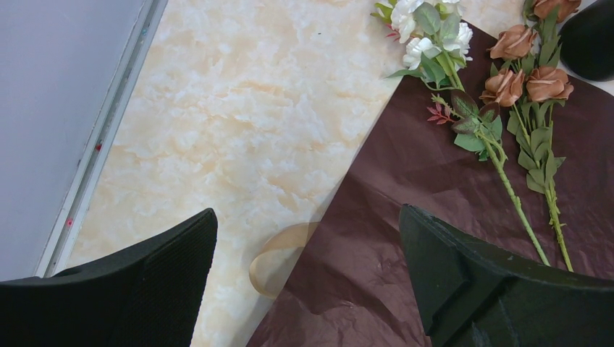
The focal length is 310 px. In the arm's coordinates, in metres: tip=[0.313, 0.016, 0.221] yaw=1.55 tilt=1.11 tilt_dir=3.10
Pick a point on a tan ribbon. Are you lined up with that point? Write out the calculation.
Tan ribbon: at (292, 238)
Spot straight below the gripper: (301, 234)
Error right in the image ≈ -0.009 m
Error up in the image ≈ -0.003 m
Image right, in the arm's axes = (cos(yaw), sin(yaw)) = (cos(1.55), sin(1.55)) = (0.021, 1.000)
Image up, in the arm's axes = (-sin(yaw), cos(yaw)) = (-1.000, 0.021)
Move = error right × image right + error up × image up = -0.009 × (0.021, 1.000) + (-0.003) × (-1.000, 0.021) = (0.003, -0.009) m
Goal = tip + move = (0.313, 0.016) + (0.003, -0.009) = (0.316, 0.007) m
Length of the move = √(0.003² + (-0.009)²) = 0.009 m
Lined up (within 0.02 m)? 0.009 < 0.02, so yes
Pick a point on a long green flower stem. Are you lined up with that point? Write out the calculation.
Long green flower stem: at (497, 160)
Spot straight below the gripper: (301, 234)
Error right in the image ≈ 0.221 m
Error up in the image ≈ 0.084 m
Image right, in the arm's axes = (cos(yaw), sin(yaw)) = (cos(1.55), sin(1.55)) = (0.021, 1.000)
Image up, in the arm's axes = (-sin(yaw), cos(yaw)) = (-1.000, 0.021)
Move = error right × image right + error up × image up = 0.221 × (0.021, 1.000) + 0.084 × (-1.000, 0.021) = (-0.079, 0.223) m
Goal = tip + move = (0.313, 0.016) + (-0.079, 0.223) = (0.234, 0.239) m
Length of the move = √((-0.079)² + 0.223²) = 0.237 m
Lined up (within 0.02 m)? 0.237 ≥ 0.02, so no
